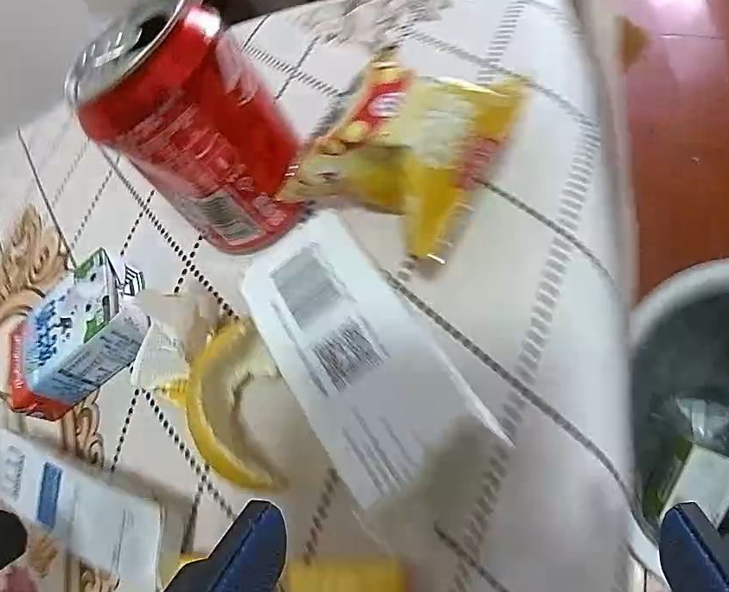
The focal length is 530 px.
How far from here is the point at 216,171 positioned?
19.3 cm

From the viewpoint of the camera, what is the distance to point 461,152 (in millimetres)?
179

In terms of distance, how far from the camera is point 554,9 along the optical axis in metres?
0.251

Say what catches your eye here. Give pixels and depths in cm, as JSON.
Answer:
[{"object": "yellow snack bag", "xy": [425, 141], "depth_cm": 17.3}, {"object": "red soda can", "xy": [191, 132], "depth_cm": 17.6}, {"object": "pale blue box", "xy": [70, 512], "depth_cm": 19.2}, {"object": "banana peel", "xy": [217, 409], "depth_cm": 19.0}, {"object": "milk carton", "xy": [79, 340], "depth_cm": 22.3}, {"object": "white paper sheet", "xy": [364, 366], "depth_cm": 16.6}]

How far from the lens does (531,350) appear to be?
179mm

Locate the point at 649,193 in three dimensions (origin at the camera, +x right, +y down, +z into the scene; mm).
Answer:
(374, -149, 634)

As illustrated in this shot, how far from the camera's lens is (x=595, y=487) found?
0.154m

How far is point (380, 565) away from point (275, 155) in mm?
158

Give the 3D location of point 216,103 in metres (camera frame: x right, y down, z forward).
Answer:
(-0.055, -0.069, 0.176)

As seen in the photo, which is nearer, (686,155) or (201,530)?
(201,530)

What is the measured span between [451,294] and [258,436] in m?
0.094

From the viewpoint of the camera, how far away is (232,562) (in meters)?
0.086

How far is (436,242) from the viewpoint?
178mm

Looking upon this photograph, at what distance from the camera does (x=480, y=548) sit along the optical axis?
0.159 meters

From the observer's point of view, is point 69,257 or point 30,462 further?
point 69,257

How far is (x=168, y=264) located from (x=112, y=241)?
0.189ft

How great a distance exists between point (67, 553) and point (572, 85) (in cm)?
34.4

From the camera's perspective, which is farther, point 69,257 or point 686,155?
point 686,155
